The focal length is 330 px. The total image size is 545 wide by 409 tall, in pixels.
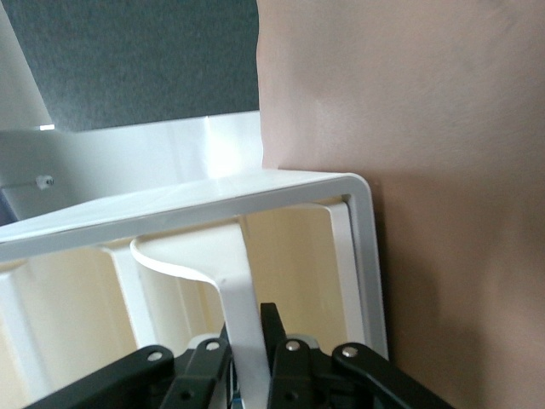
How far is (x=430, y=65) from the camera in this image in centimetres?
14.7

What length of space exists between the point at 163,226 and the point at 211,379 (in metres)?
0.11

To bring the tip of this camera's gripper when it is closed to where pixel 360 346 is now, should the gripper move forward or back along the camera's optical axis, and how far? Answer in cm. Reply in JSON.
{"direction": "back", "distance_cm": 4.6}

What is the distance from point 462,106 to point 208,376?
5.34 inches

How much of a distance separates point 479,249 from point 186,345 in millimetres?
189

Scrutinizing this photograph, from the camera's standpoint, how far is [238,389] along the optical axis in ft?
0.42

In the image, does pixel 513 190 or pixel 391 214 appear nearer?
pixel 513 190

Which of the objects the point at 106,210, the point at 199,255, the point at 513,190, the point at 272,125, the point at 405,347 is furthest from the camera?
the point at 272,125

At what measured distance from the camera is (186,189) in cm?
32.0

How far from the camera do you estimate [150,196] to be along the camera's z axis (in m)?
0.32

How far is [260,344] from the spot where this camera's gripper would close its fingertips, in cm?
4.0

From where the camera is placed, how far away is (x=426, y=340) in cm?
18.6

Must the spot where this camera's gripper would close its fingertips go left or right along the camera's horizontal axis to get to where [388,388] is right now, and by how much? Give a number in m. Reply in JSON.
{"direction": "right", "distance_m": 0.043}

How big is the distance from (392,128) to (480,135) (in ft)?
0.21

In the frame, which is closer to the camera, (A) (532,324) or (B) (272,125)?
(A) (532,324)

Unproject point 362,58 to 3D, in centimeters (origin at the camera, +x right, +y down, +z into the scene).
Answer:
(5.5, -9.5, 20.8)

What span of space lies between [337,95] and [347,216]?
10.2cm

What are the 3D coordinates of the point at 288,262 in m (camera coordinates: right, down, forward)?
(0.010, 0.041, 0.246)

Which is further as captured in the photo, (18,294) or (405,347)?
(405,347)

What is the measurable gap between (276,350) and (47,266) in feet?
0.56

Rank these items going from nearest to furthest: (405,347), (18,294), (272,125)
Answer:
(18,294) → (405,347) → (272,125)

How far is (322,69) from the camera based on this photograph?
0.28 meters

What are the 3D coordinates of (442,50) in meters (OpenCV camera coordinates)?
(0.071, -0.066, 0.138)

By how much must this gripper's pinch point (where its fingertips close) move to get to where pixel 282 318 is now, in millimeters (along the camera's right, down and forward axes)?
(16, 24, 94)

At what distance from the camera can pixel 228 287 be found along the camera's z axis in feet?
0.41

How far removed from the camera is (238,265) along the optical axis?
136 mm

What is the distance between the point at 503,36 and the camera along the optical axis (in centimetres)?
11.0
